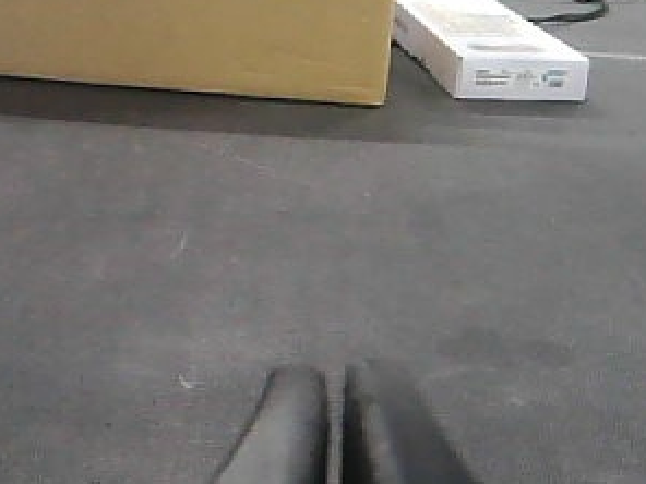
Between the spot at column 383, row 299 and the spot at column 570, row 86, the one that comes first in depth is the spot at column 383, row 299.
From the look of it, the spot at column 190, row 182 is 78.2 centimetres from the camera.
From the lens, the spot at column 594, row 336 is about 58.9 centimetres away.
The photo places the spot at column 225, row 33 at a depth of 99.3 centimetres.
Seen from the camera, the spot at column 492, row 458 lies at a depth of 46.9 centimetres.
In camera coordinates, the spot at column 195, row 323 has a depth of 57.3 centimetres.
